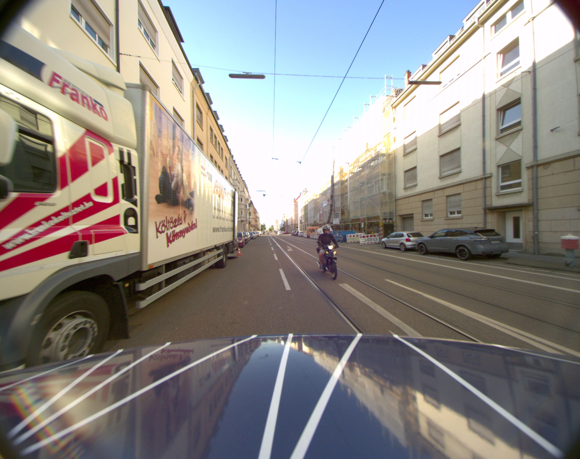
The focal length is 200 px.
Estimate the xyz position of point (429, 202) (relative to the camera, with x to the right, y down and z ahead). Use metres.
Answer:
(11.75, -2.45, 17.35)

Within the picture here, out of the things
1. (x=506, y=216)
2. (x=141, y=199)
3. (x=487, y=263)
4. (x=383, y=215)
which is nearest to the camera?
(x=141, y=199)

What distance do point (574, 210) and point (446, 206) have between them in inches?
257

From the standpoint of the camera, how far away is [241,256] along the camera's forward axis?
47.8 feet

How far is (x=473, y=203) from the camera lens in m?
13.4

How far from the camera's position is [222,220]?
28.2 feet

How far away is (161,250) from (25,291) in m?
2.11

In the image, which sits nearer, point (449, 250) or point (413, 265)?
point (413, 265)

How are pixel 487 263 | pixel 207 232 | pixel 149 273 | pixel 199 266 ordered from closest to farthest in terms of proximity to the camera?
1. pixel 149 273
2. pixel 199 266
3. pixel 207 232
4. pixel 487 263

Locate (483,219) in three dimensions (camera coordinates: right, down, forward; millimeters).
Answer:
(12136, -772, 12842)

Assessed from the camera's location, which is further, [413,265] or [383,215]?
[383,215]

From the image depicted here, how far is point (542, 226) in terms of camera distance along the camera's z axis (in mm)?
10091

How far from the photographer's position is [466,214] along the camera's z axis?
13905 millimetres

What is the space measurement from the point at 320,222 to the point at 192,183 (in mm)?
41060

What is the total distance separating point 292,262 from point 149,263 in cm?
810

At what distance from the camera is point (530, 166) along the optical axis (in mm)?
10399

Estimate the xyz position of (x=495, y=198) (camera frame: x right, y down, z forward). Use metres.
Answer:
(12.20, -1.98, 12.15)

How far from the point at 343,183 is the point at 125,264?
115 ft

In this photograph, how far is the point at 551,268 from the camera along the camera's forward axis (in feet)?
25.6

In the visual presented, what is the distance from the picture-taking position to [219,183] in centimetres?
791

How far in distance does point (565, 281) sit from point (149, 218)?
1180 cm

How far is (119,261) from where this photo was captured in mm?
2740

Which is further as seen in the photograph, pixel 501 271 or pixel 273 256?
pixel 273 256
